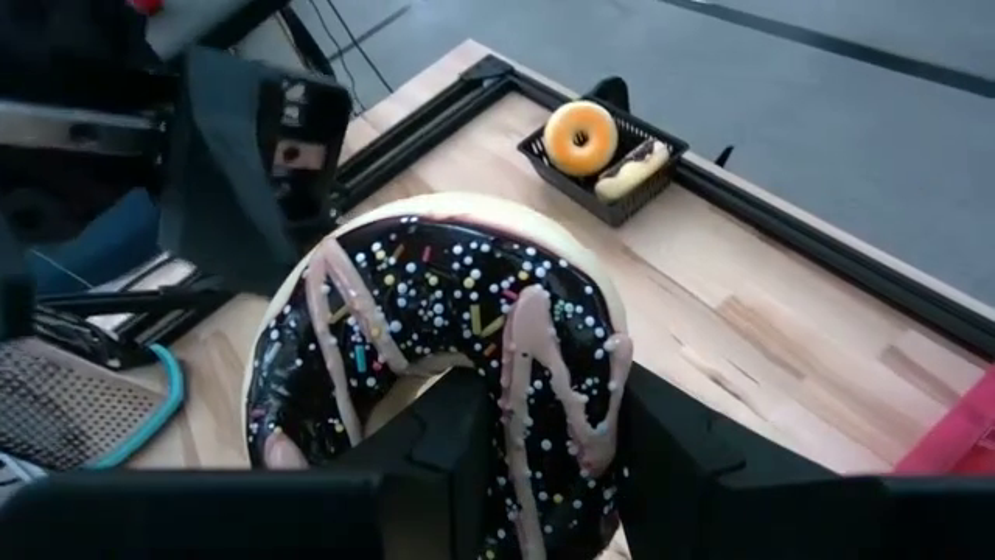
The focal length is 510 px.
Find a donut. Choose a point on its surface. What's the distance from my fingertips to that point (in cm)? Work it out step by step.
Where the fingertips would meet: at (547, 369), depth ≈ 10.9 cm
Donut: at (451, 282), depth ≈ 8.5 cm
Forward = object depth − fingertip depth = 8.5 − 10.9 = -2.4 cm
Right of the fingertips ≈ -1.8 cm
Down from the fingertips ≈ -1.9 cm
Distance = √(forward² + right² + down²) = √((-2.4)² + (-1.8)² + (-1.9)²) = 3.6 cm
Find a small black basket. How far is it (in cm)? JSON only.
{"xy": [638, 131], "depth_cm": 55.4}
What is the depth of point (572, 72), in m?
2.211
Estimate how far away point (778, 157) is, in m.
1.653
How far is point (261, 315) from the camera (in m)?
0.625
